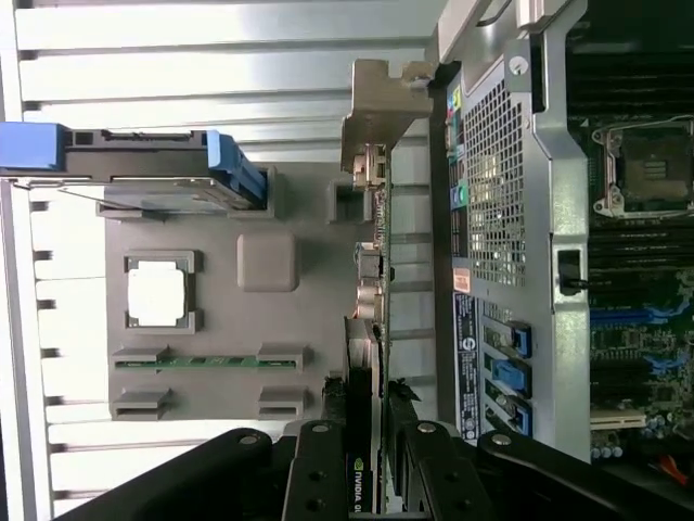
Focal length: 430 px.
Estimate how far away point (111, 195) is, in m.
0.24
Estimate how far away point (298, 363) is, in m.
0.32
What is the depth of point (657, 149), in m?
0.34
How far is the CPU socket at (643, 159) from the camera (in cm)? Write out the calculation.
Physical size: about 7.4 cm
Edges: (643, 123), (643, 217)
Size in the image = 217 - 123 = 94 px
Distance from the camera = focal length * physical size / size in the image = 430 * 7.4 / 94 = 33.9 cm
